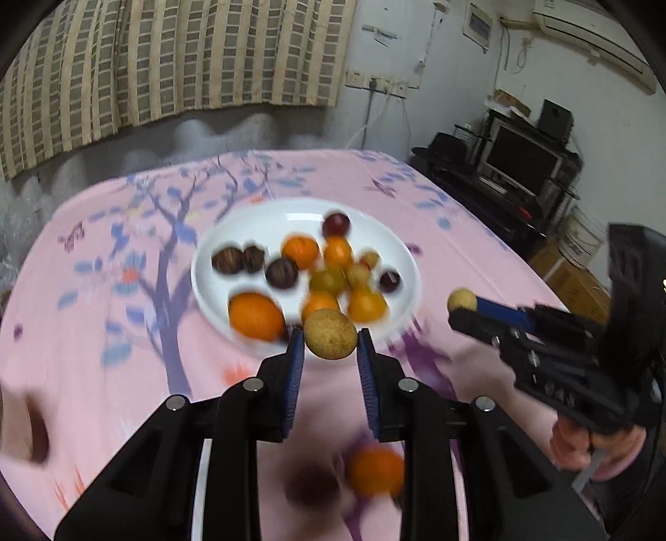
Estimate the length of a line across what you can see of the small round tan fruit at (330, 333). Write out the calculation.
Real span ~ 2.5 cm
Edge pixels: (330, 309), (330, 359)
Span in pixels = 359 - 309 = 50 px
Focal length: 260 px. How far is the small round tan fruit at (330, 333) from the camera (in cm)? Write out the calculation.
Distance from the camera = focal length * real span / span in pixels = 260 * 2.5 / 50 = 13.0 cm
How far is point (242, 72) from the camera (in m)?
0.630
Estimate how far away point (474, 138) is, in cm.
110.7
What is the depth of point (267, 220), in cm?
34.5
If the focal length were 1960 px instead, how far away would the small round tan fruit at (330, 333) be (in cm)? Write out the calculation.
Distance from the camera = focal length * real span / span in pixels = 1960 * 2.5 / 50 = 98.0 cm
